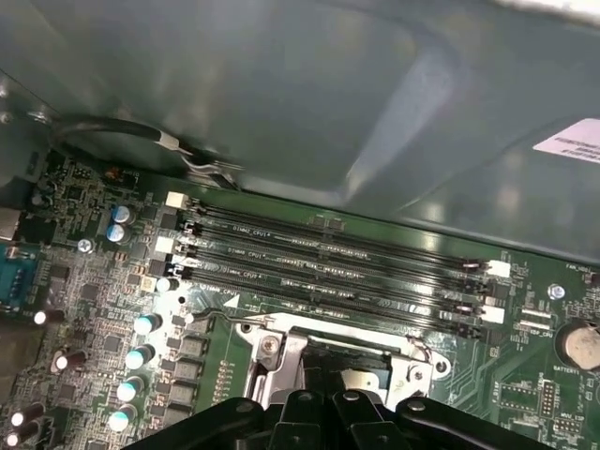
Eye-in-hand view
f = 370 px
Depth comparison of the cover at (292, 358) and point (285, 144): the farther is the cover at (292, 358).
